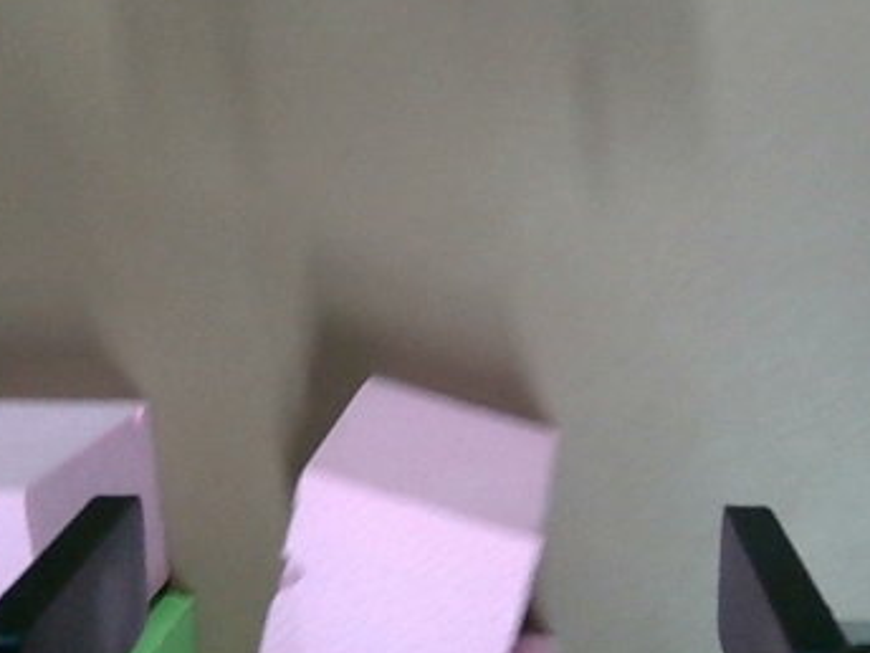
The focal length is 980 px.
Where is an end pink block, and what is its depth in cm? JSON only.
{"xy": [410, 563], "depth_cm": 22.9}
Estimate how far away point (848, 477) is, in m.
0.28
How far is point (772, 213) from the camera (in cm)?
26.9
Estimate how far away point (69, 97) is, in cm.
29.1
